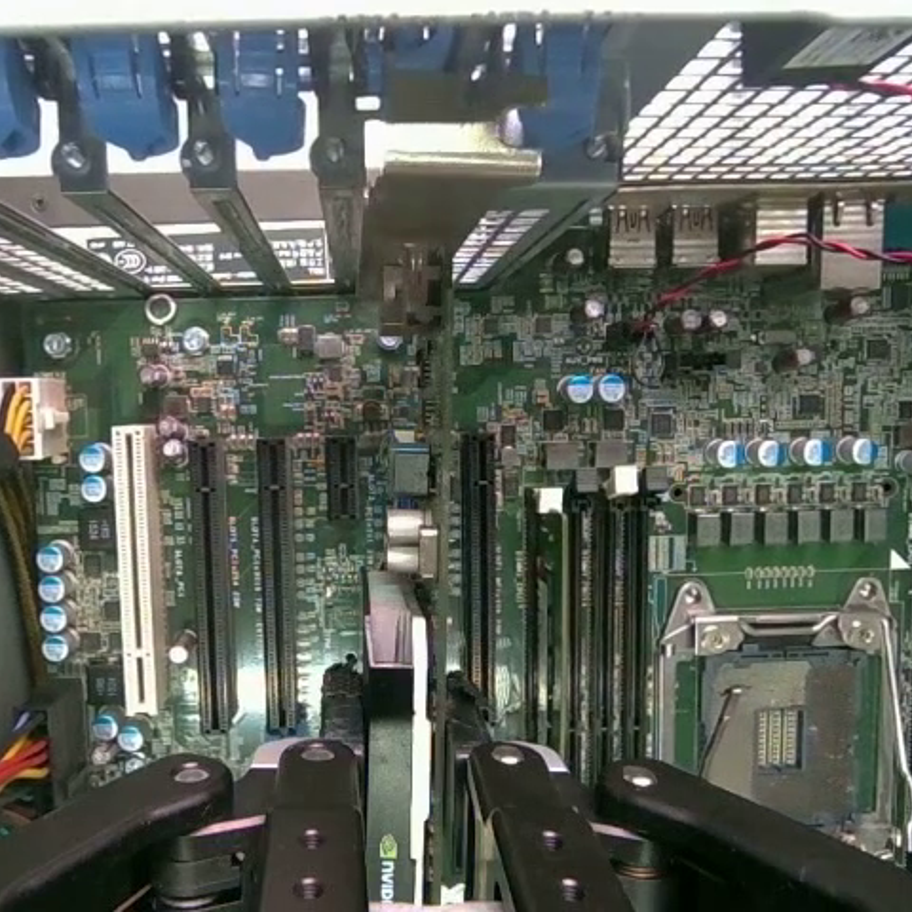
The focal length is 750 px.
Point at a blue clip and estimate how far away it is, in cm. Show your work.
Location: (120, 86)
Edges: (84, 104), (167, 83)
Size in pixels = sqrt((167 - 84)^2 + (104 - 83)^2) = 86 px
True size ≈ 1.2 cm
Depth = focal length * true size / size in pixels = 750 * 1.2 / 86 = 10.5 cm
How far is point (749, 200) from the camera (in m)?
0.20
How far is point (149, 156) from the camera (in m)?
0.11
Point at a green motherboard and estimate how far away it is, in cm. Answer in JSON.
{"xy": [707, 361], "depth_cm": 21.5}
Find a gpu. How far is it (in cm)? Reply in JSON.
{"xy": [398, 760], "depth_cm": 12.9}
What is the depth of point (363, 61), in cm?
10.7
